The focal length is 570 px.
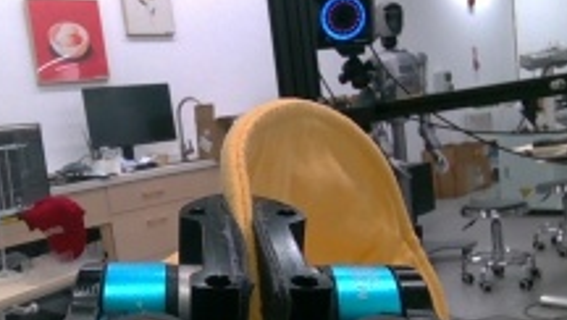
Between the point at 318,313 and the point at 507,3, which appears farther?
the point at 507,3

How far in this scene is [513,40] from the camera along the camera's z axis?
645.4 cm

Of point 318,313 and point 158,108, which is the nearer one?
point 318,313

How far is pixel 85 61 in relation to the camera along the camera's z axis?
3483 millimetres

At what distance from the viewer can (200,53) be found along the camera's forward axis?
4.22 meters

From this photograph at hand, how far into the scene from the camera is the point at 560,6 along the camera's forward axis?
235.23 inches

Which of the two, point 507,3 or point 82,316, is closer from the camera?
point 82,316

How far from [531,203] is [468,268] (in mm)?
1127

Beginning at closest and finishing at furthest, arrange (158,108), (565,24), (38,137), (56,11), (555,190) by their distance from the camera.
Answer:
(38,137)
(56,11)
(158,108)
(555,190)
(565,24)

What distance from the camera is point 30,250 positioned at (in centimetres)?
184.0

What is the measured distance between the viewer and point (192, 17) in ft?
13.77

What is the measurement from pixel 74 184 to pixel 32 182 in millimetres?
987

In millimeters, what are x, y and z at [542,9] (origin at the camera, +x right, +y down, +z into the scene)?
(2397, -1407, 6100)

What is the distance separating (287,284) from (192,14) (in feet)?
14.13

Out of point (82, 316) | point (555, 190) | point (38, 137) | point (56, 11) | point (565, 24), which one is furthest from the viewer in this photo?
point (565, 24)

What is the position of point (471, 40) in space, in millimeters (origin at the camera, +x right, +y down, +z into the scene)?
(1825, -1172, 6281)

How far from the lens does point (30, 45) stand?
10.568 ft

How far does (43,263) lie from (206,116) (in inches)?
78.81

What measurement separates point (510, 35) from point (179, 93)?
3903 millimetres

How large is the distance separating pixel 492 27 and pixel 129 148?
14.149 ft

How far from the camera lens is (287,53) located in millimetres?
1491

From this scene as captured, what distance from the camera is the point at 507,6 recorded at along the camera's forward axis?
21.044 feet

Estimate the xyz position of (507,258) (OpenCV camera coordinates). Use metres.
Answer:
(1.266, 0.578, 3.506)
